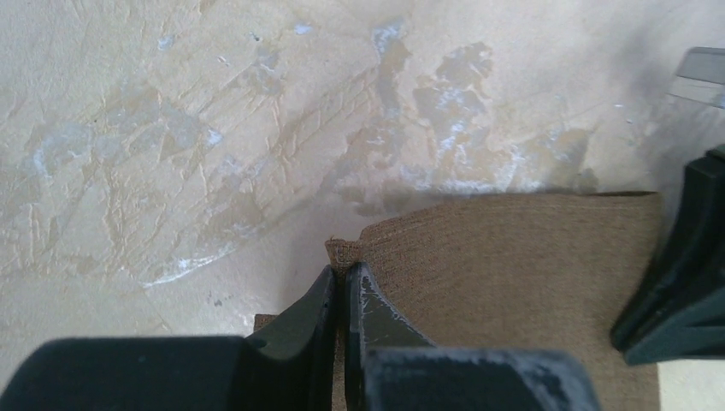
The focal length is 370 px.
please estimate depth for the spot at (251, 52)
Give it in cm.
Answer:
About 19.5 cm from the camera.
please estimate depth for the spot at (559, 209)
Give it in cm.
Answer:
About 22.4 cm from the camera.
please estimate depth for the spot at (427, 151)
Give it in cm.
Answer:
About 21.4 cm from the camera.
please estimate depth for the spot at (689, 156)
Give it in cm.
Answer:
About 24.7 cm from the camera.
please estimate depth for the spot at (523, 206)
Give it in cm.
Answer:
About 22.0 cm from the camera.
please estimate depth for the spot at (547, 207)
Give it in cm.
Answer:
About 22.3 cm from the camera.
